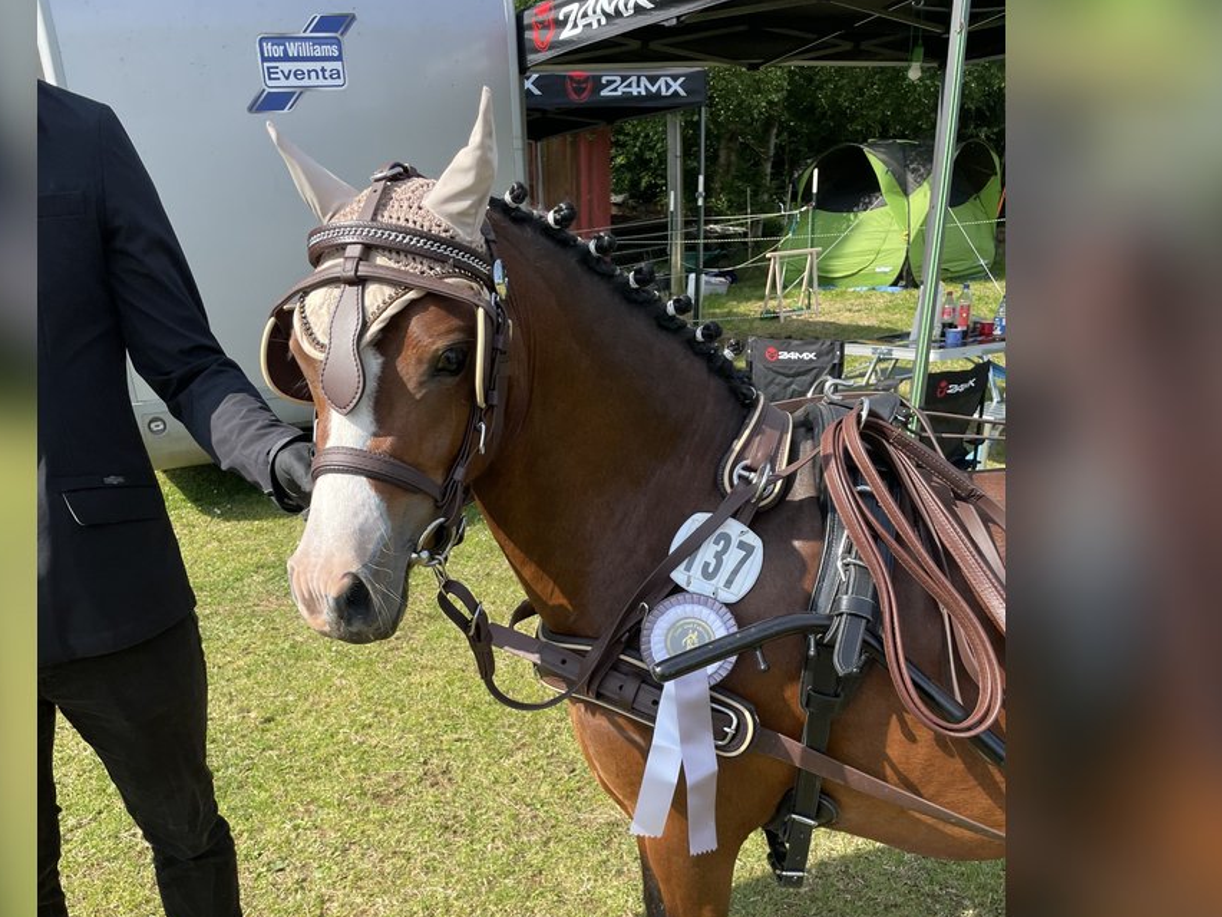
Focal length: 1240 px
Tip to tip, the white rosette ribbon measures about 0.32 m.
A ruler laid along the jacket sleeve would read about 0.55 m.
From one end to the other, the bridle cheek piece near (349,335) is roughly 0.42 m.
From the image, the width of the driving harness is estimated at 0.45 m.
